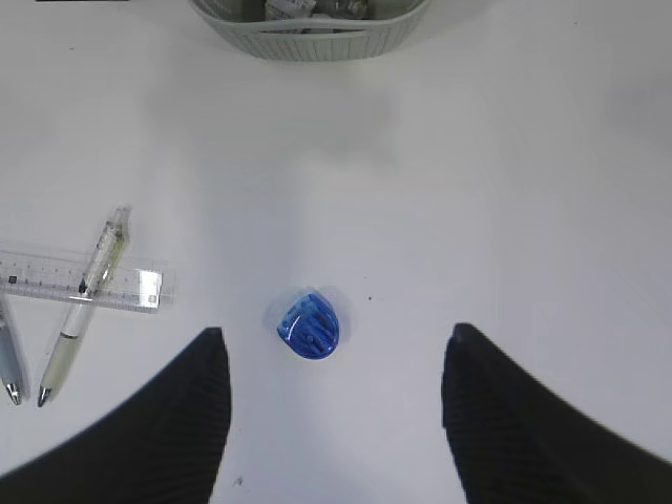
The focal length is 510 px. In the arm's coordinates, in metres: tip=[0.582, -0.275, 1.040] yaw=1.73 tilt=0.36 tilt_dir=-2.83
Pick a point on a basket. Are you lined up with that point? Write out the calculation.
Basket: pixel (370, 37)
Where the gripper would land: (346, 244)
Gap right in the image ≈ 0.015 m
Gap up in the image ≈ 0.125 m
Image right, in the arm's axes = (cos(yaw), sin(yaw)) = (cos(1.73), sin(1.73)) = (-0.159, 0.987)
Image up, in the arm's axes = (-sin(yaw), cos(yaw)) = (-0.987, -0.159)
Move = gap right * image right + gap up * image up = 0.015 * (-0.159, 0.987) + 0.125 * (-0.987, -0.159) = (-0.126, -0.005) m
New position = tip + move = (0.582, -0.275) + (-0.126, -0.005) = (0.456, -0.280) m
Length of the move = sqrt((-0.126)^2 + (-0.005)^2) = 0.126 m
Lined up (within 0.02 m)? 0.126 >= 0.02, so no
